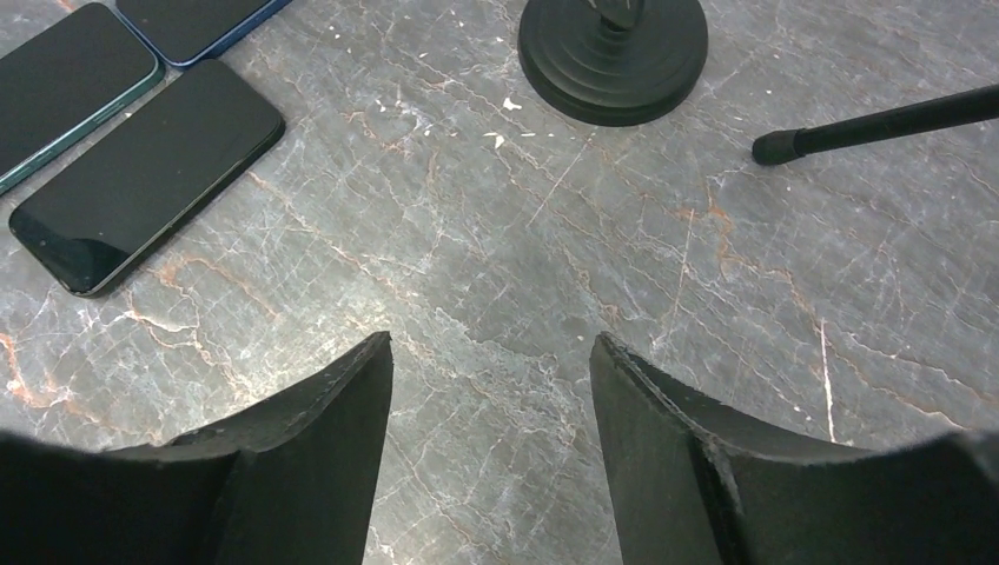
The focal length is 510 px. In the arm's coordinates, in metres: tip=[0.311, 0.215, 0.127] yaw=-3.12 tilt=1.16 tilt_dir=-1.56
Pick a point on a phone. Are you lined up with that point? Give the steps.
Phone: pixel (98, 218)
Going straight down, the gripper lands at: (491, 378)
Gap right in the image ~ -0.216 m
Gap up in the image ~ 0.086 m
Image right, in the arm's axes = (cos(yaw), sin(yaw)) = (cos(-3.12), sin(-3.12)) = (-1.000, -0.022)
Image up, in the arm's axes = (-sin(yaw), cos(yaw)) = (0.022, -1.000)
Move = gap right * image right + gap up * image up = -0.216 * (-1.000, -0.022) + 0.086 * (0.022, -1.000) = (0.218, -0.081) m
Goal = tip + move = (0.311, 0.215) + (0.218, -0.081) = (0.529, 0.134) m
Length of the move = sqrt(0.218**2 + (-0.081)**2) = 0.233 m
Lined up (within 0.02 m)? 0.233 >= 0.02, so no
